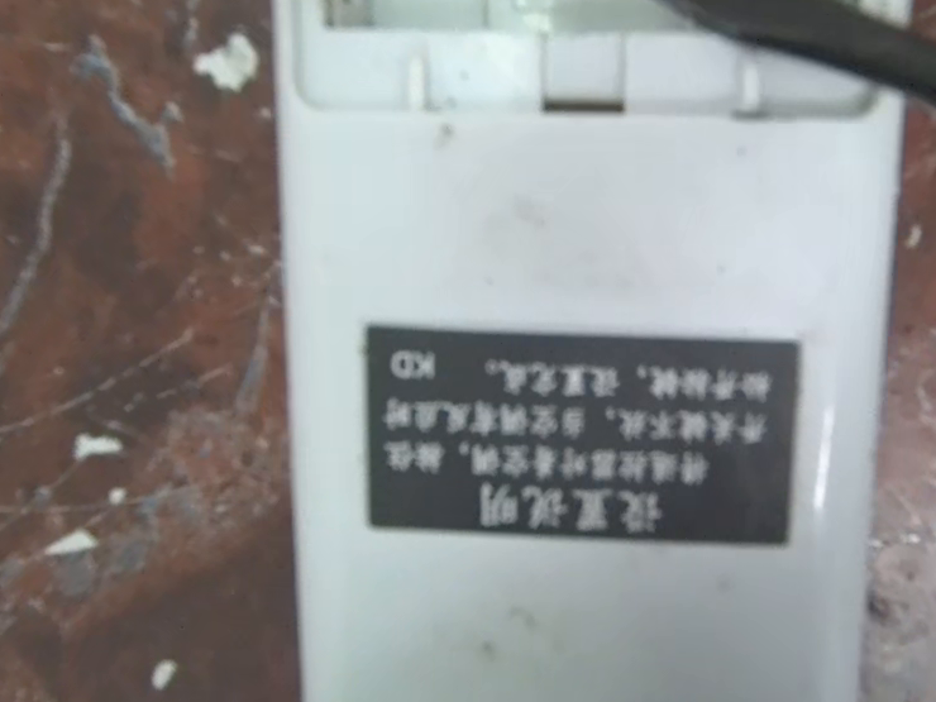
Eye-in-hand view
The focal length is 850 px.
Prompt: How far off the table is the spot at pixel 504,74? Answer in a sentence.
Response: Its height is 17mm.

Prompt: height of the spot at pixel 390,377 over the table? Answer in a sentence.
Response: It's 19mm up.

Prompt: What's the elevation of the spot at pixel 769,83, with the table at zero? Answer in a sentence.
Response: Its height is 17mm.

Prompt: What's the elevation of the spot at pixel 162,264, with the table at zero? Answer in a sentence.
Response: Its height is 0mm.

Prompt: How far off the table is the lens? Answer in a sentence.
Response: It's 90mm up.

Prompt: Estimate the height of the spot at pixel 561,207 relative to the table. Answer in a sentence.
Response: Its height is 19mm.

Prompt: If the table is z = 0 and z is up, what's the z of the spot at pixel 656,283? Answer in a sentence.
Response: Its height is 19mm.

